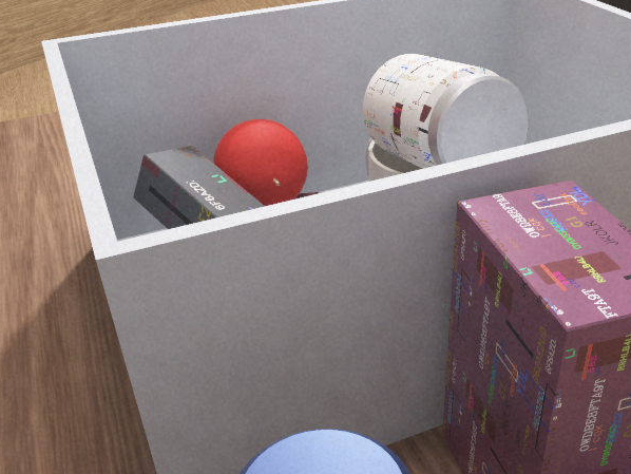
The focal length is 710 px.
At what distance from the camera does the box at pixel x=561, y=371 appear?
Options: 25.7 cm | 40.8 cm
25.7 cm
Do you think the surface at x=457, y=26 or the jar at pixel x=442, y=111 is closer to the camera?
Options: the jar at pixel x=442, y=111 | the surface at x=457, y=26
the jar at pixel x=442, y=111
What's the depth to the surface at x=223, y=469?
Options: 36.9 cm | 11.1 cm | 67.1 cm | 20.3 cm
36.9 cm
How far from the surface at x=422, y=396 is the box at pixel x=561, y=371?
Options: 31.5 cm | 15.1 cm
15.1 cm
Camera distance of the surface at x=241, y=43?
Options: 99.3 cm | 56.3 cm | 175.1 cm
56.3 cm
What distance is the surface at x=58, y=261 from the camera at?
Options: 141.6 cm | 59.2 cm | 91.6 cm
59.2 cm
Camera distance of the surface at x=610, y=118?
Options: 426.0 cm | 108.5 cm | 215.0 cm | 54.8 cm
54.8 cm
